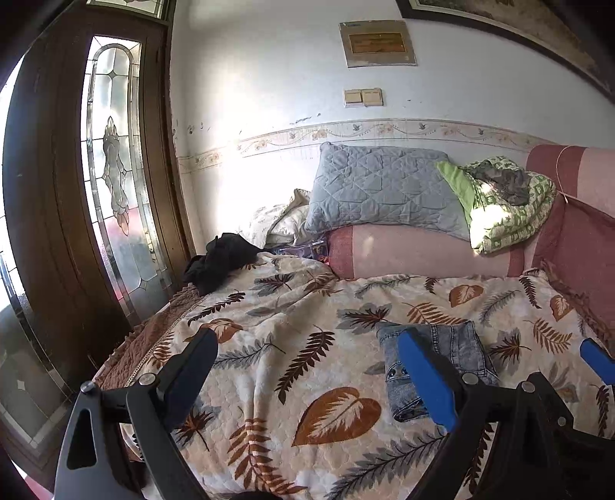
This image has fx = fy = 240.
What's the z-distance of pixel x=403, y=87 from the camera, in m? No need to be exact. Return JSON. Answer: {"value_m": 0.77}
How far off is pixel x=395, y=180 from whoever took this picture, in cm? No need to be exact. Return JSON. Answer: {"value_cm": 76}
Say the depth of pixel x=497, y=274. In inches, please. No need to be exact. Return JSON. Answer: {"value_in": 26}
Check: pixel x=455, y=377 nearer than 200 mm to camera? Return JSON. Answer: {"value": true}
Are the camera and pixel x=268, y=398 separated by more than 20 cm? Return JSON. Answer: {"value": true}
